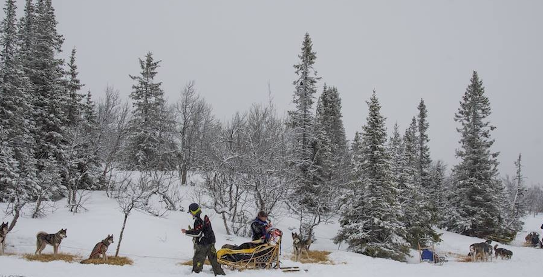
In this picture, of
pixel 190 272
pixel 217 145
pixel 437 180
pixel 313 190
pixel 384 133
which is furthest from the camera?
pixel 437 180

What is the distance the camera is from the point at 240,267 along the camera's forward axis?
30.5 ft

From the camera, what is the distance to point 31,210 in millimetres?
15260

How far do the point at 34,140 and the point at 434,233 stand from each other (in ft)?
81.8

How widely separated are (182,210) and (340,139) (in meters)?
28.1

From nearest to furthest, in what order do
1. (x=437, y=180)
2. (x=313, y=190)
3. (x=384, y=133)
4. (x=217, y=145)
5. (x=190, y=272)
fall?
(x=190, y=272) < (x=384, y=133) < (x=217, y=145) < (x=313, y=190) < (x=437, y=180)

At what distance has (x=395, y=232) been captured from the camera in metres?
16.6

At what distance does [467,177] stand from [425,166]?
9748mm

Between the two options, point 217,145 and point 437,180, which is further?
point 437,180

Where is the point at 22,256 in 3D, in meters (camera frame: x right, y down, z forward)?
(-7.50, 3.56, 9.58)

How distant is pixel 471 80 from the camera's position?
28877 millimetres

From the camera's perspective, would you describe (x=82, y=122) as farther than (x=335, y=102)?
No

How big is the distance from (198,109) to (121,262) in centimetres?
2514

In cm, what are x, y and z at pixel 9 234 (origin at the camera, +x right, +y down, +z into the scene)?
(-975, 355, 1182)

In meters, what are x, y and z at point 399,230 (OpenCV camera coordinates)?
(6.46, 4.65, 16.46)

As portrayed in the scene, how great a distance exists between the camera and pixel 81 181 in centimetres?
2365

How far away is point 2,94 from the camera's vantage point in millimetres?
18755

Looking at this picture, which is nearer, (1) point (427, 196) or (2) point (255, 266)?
(2) point (255, 266)

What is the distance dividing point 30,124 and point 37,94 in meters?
2.31

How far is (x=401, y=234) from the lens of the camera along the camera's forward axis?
16.4 metres

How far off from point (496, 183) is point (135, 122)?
101 feet

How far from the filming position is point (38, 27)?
22.0 m

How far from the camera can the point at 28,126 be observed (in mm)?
19750
